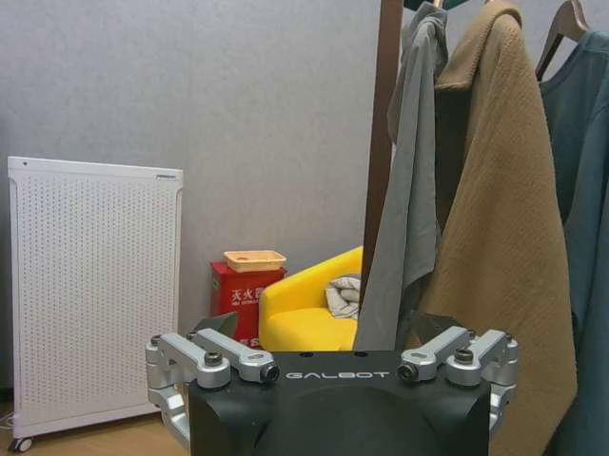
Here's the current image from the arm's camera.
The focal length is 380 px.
How far back from the lens is the yellow chair at (304,309)?
Options: 0.93m | 1.80m

1.80m

How far does the camera sit from the point at (274,262)?
Options: 3.22m | 1.81m

1.81m

Could you figure out which of the point at (424,115) and the red box at (238,294) is farther away?
Options: the red box at (238,294) | the point at (424,115)

the red box at (238,294)

Is it the point at (24,170) or the point at (233,25) that's closer to the camera?
Options: the point at (24,170) | the point at (233,25)

the point at (24,170)

